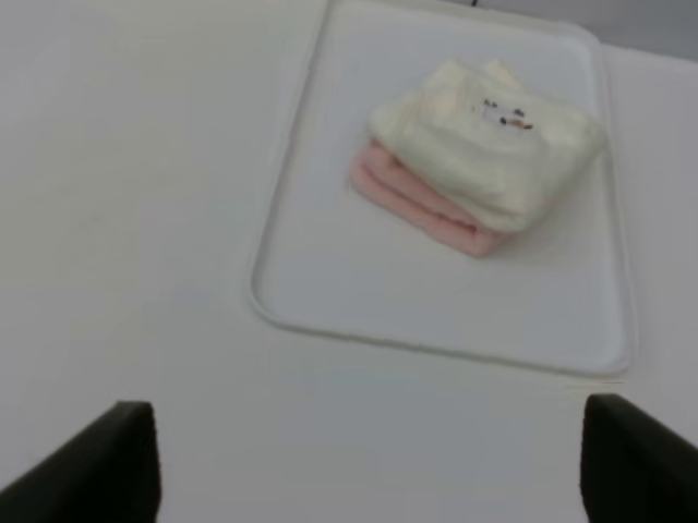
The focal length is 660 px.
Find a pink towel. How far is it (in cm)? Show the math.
Location: (382, 179)
Edges: (355, 158), (487, 253)
Size in the image = sqrt((487 - 355)^2 + (253 - 158)^2) = 163 px
True size ≈ 11.9 cm
Depth = focal length * true size / size in the image = 660 * 11.9 / 163 = 48.2 cm
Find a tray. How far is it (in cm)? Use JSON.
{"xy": [343, 269], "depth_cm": 46.2}
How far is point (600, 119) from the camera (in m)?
0.57
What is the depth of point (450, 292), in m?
0.46
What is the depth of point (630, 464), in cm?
10.0
